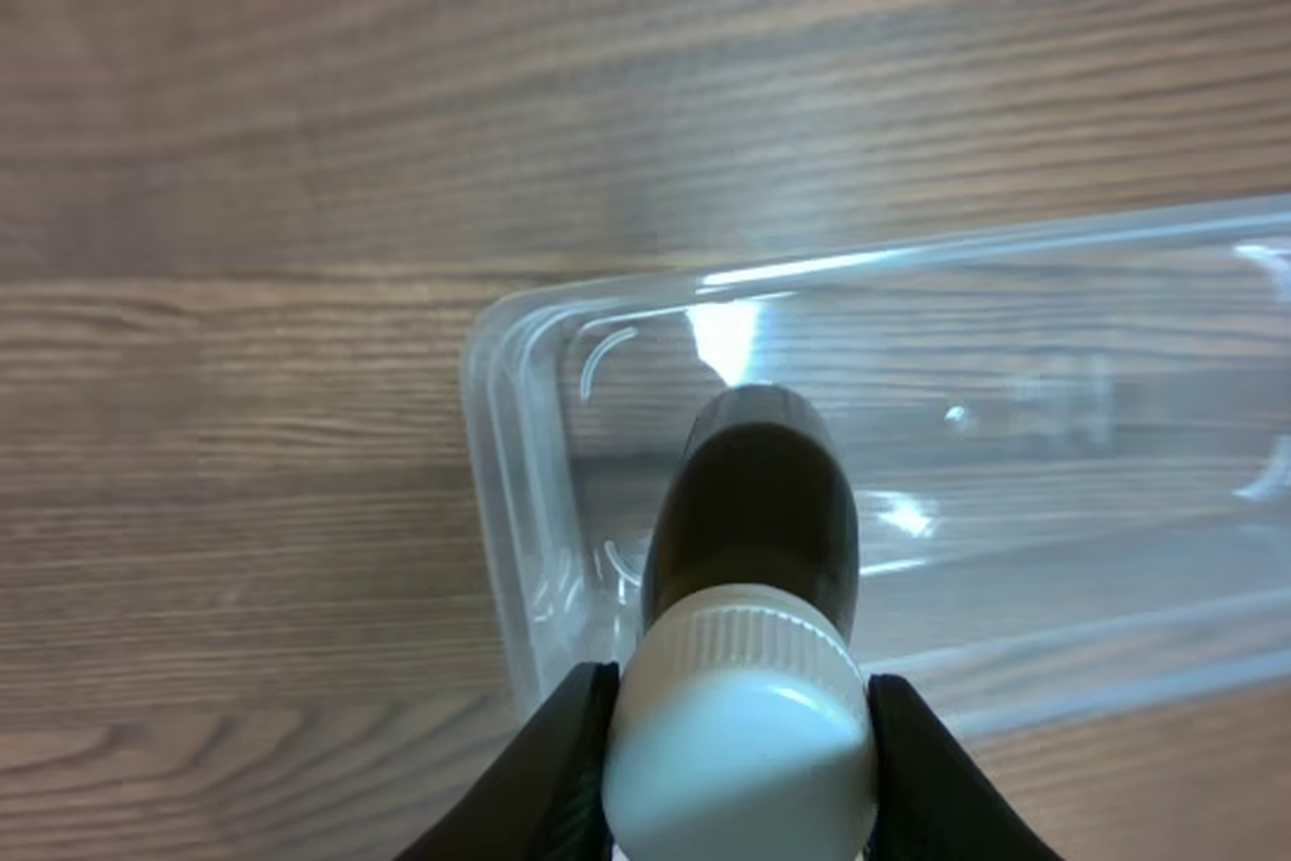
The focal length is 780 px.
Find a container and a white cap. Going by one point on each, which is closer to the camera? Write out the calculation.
Container: at (1155, 402), depth ≈ 31.0 cm
White cap: at (742, 773), depth ≈ 7.9 cm
Comparison: 7.9 < 31.0
Answer: white cap
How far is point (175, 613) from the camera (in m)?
0.280
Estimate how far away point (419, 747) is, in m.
0.300
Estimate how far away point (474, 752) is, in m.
0.303
